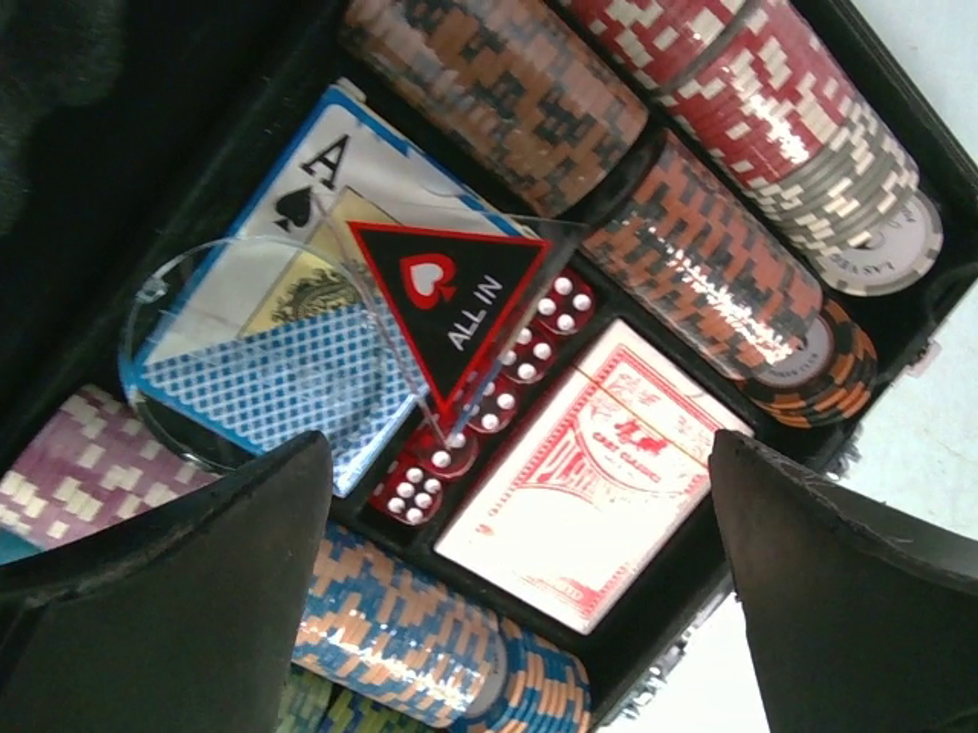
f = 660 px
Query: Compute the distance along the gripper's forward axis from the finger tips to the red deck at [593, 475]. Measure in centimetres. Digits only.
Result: 2.4
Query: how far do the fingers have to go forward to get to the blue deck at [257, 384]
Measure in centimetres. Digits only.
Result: 2.3
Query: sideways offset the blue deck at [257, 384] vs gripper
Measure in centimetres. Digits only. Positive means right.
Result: -6.7
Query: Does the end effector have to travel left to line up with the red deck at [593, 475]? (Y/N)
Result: N
